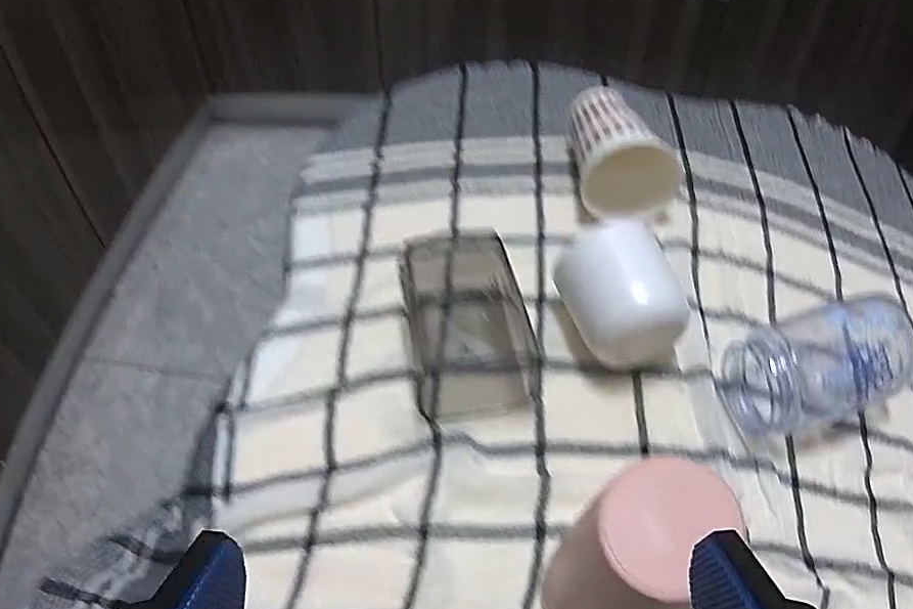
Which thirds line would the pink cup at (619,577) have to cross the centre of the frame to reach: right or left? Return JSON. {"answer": "left"}
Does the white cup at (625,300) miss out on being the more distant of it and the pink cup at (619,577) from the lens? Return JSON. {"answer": "no"}
